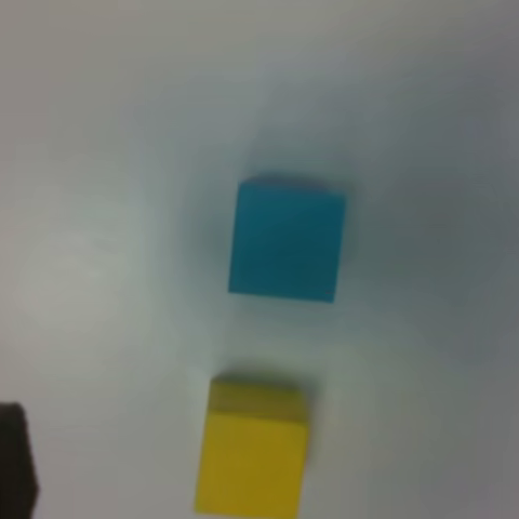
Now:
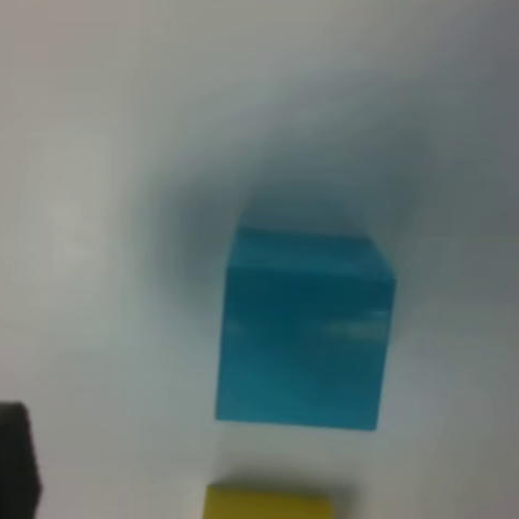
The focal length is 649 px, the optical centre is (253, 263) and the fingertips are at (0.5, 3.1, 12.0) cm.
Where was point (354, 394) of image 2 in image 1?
[318, 273]
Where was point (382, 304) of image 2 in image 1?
[337, 211]
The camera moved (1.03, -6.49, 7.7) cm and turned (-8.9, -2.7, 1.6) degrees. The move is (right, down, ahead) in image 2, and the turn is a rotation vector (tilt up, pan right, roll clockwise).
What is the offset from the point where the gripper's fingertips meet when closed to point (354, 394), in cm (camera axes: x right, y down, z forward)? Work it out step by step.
Same point in image 1: (318, 273)
Lens distortion: small
Without the rotation = (318, 273) rotated by (8.9, 2.7, -1.6) degrees = (349, 169)
Disparity in y = 169 − 394 = -225 px
Pixels from centre = 169 − 263 = -94 px
Depth = (focal length × move down − pixels from centre × move ahead) / disparity = (649 × (-6.49) − (-94) × 7.7) / (-225) = (-4212.01 − (-723.8)) / (-225) = -3488.21 / (-225) = 15.5 cm
Right of the camera = (x − centre x) × depth / focal length = (354 − 253) × 15.5 / 649 = 2.4 cm
Down from the camera = (y − centre y) × depth / focal length = (394 − 263) × 15.5 / 649 = 3.1 cm
Offset = (right, down, depth) − fingertips = (2.4, 3.1, 15.5) − (0.5, 3.1, 12.0) = (1.9, 0.0, 3.5) cm
Would the fingertips close on that exact spot? no
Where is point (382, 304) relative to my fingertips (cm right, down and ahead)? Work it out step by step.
Same point in image 1: (337, 211)
Lens distortion: small
Without the rotation = (337, 211) rotated by (8.9, 2.7, -1.6) degrees = (368, 104)
Disparity in y = 104 − 304 = -200 px
Pixels from centre = 104 − 263 = -159 px
Depth = (focal length × move down − pixels from centre × move ahead) / disparity = (649 × (-6.49) − (-159) × 7.7) / (-200) = (-4212.01 − (-1224.3)) / (-200) = -2987.71 / (-200) = 14.9 cm
Right of the camera = (x − centre x) × depth / focal length = (382 − 253) × 14.9 / 649 = 3.0 cm
Down from the camera = (y − centre y) × depth / focal length = (304 − 263) × 14.9 / 649 = 0.9 cm
Offset = (right, down, depth) − fingertips = (3.0, 0.9, 14.9) − (0.5, 3.1, 12.0) = (2.5, -2.2, 2.9) cm
Would the fingertips close on that exact spot? no
